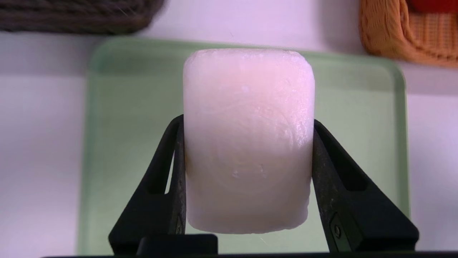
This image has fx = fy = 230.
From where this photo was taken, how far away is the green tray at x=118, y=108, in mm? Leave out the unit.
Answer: 257
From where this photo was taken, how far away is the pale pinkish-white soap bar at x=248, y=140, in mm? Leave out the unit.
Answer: 109
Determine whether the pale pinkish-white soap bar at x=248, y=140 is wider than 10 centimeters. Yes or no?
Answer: no
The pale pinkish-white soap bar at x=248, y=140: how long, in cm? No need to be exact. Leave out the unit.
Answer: 9
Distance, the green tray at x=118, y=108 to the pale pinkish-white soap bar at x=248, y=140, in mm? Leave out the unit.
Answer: 201
